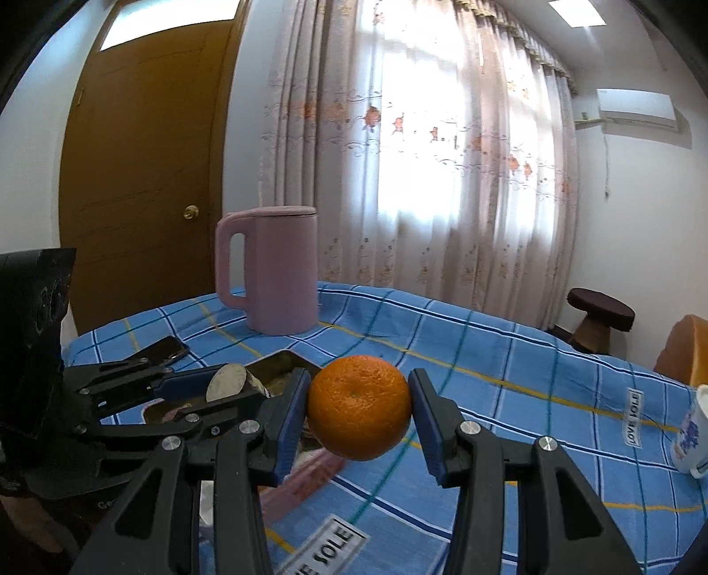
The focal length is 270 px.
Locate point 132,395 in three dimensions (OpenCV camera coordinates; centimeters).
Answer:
(-13.6, 5.5, 11.6)

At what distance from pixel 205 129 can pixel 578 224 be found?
271.0 centimetres

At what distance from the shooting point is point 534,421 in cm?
25.8

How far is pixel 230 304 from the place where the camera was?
1.398 feet

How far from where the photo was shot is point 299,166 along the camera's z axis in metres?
0.903

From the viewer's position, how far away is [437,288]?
1387 mm

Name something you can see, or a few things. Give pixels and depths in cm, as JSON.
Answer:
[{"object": "soft-skinned mandarin", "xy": [359, 407], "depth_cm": 9.7}]

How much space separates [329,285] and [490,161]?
126.1 centimetres

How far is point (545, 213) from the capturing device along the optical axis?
157.4 centimetres

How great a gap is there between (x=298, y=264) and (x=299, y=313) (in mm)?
85

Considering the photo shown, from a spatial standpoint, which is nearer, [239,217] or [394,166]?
[239,217]

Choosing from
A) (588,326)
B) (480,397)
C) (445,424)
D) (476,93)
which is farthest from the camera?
(588,326)

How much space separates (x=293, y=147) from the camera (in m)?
0.871

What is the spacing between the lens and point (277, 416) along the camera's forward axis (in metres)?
0.082

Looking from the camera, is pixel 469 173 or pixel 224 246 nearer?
pixel 224 246

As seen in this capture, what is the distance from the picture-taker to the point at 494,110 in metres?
1.101

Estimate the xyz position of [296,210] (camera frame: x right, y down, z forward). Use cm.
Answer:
(-9.5, -14.8, 40.1)

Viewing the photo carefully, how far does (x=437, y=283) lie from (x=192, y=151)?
131.5 cm
